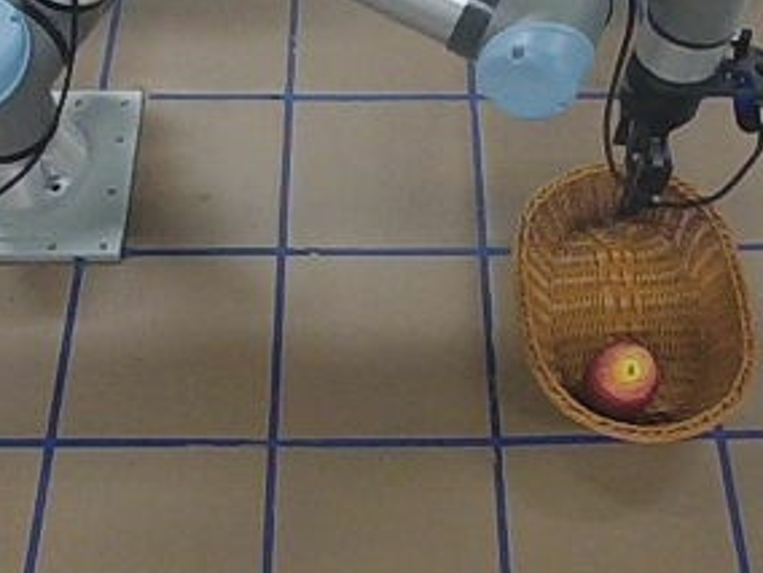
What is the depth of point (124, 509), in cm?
103.0
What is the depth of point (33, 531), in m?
1.015
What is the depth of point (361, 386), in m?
1.096
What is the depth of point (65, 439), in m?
1.067
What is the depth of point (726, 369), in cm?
104.7
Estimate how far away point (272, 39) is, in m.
1.351
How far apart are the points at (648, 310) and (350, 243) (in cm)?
35.4
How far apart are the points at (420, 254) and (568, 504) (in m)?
0.341
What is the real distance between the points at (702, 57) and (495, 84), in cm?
21.3
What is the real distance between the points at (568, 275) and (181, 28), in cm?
63.1
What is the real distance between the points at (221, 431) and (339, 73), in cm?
51.8
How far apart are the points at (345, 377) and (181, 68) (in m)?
0.504
